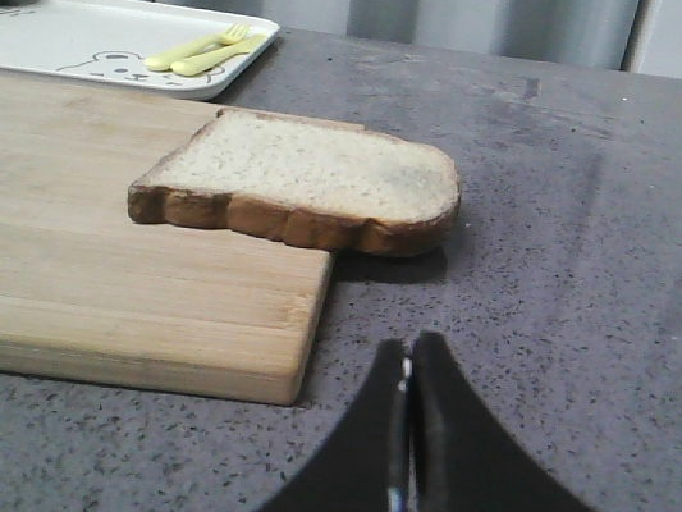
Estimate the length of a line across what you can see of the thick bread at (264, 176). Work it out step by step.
Actual size ≈ 13.8 cm
Edge pixels: (159, 161), (457, 205)
Apparent size = √((457 − 159)² + (205 − 161)²) = 301 px
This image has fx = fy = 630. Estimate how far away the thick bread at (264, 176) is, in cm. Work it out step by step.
Distance = focal length × actual size / apparent size = 630 × 13.8 / 301 = 28.9 cm
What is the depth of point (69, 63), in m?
0.491
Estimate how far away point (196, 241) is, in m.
0.265
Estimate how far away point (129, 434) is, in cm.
19.2
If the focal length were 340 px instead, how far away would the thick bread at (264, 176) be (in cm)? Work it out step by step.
Distance = focal length × actual size / apparent size = 340 × 13.8 / 301 = 15.6 cm
